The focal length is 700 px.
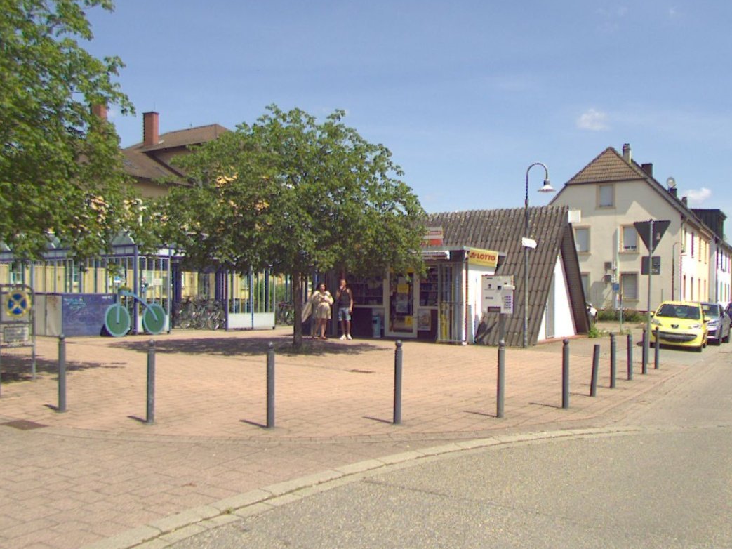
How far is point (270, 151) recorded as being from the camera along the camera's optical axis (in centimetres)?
1854

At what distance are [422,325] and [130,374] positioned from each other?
37.2 feet

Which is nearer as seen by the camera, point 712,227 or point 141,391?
point 141,391

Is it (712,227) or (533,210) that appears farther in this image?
(712,227)

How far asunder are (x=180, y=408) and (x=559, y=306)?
16.4m

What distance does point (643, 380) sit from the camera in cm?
1240

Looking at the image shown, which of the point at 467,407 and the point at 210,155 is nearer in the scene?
the point at 467,407

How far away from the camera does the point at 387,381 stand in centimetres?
1148

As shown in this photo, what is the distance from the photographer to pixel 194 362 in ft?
44.9

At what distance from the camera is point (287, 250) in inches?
632

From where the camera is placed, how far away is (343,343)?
60.8 ft

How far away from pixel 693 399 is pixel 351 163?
8.64 m

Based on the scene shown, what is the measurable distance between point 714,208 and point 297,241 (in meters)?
59.2

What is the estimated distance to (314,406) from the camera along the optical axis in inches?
337

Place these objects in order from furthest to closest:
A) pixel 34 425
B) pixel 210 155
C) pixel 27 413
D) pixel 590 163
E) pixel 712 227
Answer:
pixel 712 227 > pixel 590 163 > pixel 210 155 > pixel 27 413 > pixel 34 425

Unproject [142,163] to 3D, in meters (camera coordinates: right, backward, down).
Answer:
(-15.82, -49.19, -7.54)

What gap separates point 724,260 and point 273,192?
60.9 metres

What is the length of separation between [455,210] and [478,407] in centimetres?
1589

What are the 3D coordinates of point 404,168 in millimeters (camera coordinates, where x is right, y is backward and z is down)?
(999, -18176, -2646)

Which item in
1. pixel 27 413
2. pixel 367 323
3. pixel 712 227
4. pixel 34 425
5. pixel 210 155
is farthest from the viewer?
pixel 712 227

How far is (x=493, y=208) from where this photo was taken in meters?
23.4

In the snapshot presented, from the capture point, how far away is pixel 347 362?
1455 cm

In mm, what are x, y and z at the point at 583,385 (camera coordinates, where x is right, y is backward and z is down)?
(3510, -11272, 1727)
